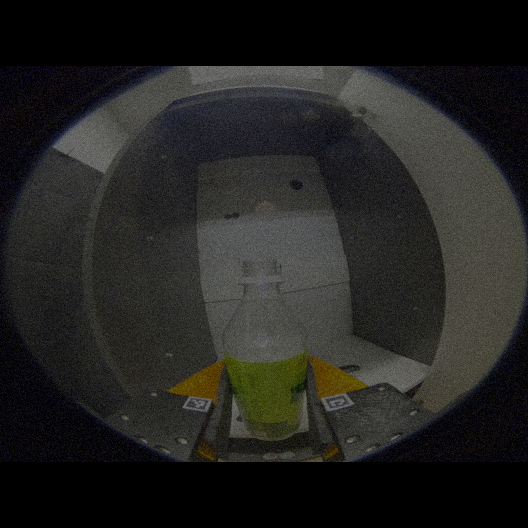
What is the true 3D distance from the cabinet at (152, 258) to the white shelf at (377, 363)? 42.6 centimeters
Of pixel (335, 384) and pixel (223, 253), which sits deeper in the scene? Pixel (223, 253)
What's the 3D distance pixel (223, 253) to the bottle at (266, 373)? 36.1 centimeters
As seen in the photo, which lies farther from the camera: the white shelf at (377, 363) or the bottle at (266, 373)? The white shelf
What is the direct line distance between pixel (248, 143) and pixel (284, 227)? 30.6 centimeters
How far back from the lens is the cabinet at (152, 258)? 19.6 centimeters
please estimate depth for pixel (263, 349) 9.1 centimeters
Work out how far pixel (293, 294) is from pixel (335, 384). 33.6 centimeters
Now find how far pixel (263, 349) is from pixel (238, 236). 36.5 centimeters
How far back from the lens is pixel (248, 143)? 39.2 centimeters
